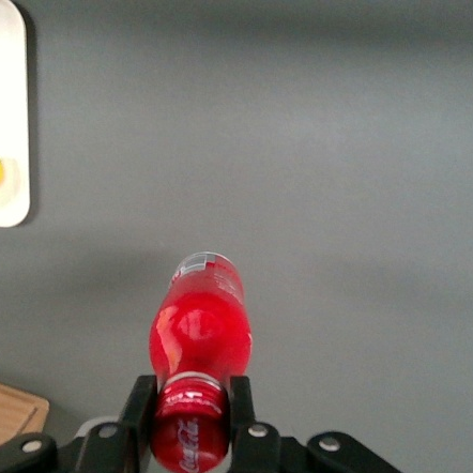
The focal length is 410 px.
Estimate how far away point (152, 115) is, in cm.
49.4
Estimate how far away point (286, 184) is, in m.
0.520
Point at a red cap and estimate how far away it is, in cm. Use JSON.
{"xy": [191, 432], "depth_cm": 12.2}
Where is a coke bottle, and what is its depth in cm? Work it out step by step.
Position in the image: (200, 334)
Edges: (152, 363), (247, 363)
Size in the image = 247 - 152 = 95 px
Actual size ≈ 4.1 cm
Depth = focal length · actual size / size in the image = 410 · 4.1 / 95 = 17.7 cm
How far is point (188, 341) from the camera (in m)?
0.166
